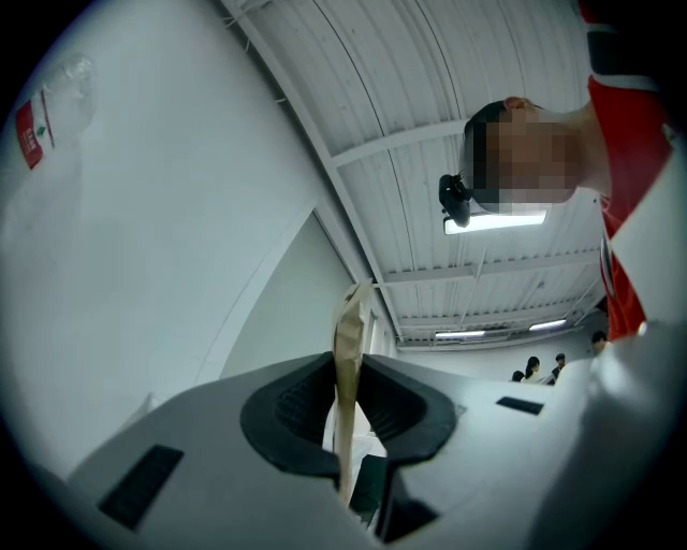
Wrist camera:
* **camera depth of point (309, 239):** 150 centimeters.
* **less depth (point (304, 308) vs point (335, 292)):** Point (304, 308).
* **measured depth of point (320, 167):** 147 centimeters.
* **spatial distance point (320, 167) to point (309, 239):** 77 centimeters.
